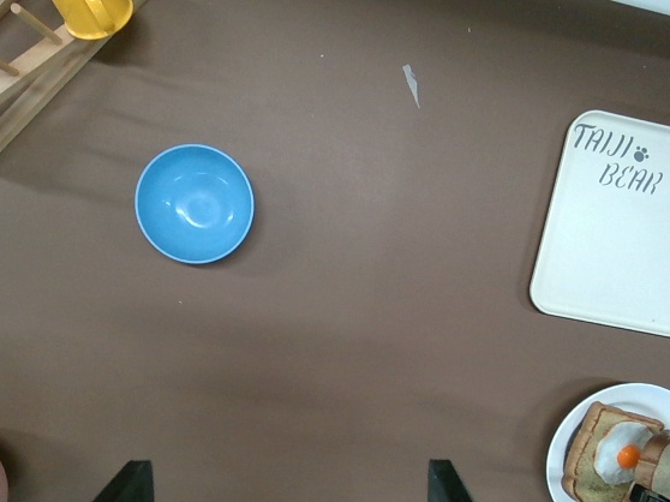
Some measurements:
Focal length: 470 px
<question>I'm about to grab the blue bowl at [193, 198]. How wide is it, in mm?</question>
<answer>About 135 mm</answer>
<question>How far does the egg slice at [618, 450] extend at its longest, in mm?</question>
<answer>About 88 mm</answer>
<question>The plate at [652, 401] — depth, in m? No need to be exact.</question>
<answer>About 0.61 m</answer>
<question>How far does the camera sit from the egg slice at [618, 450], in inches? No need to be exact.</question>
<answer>About 24 in</answer>
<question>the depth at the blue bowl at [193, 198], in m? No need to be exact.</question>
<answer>About 0.56 m</answer>
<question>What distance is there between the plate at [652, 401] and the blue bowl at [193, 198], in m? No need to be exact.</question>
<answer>About 0.65 m</answer>
